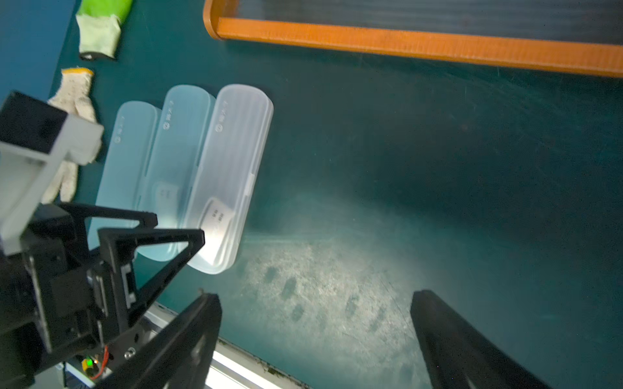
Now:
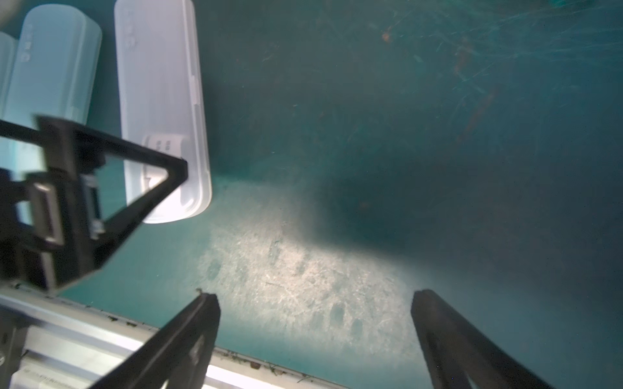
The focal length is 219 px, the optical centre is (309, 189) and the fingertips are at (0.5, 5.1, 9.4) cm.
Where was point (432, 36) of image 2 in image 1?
[511, 131]
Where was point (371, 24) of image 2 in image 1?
[451, 115]
